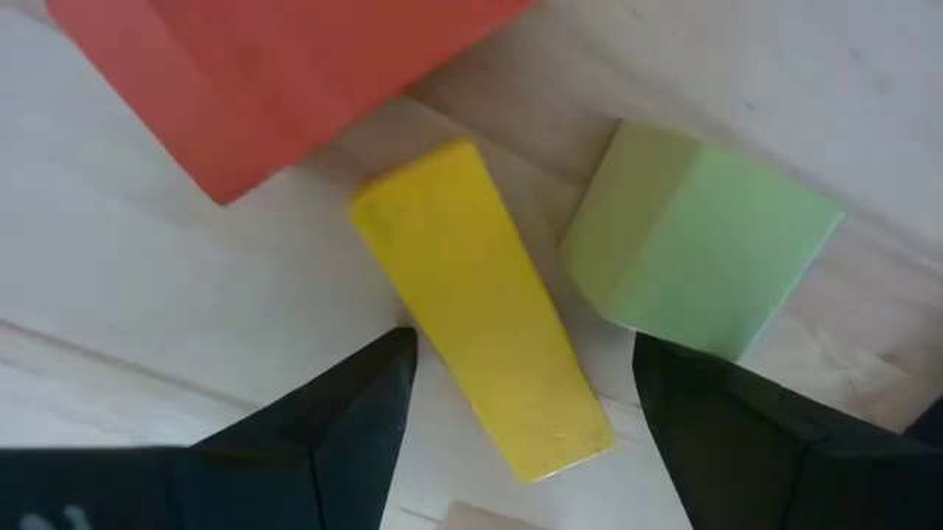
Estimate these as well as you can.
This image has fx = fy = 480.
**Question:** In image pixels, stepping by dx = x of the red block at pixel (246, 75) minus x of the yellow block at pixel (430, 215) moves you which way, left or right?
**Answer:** left

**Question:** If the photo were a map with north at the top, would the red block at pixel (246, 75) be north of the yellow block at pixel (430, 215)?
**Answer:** yes

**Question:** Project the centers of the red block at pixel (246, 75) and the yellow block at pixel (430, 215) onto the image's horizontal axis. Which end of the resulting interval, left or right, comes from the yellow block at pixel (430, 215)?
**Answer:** right

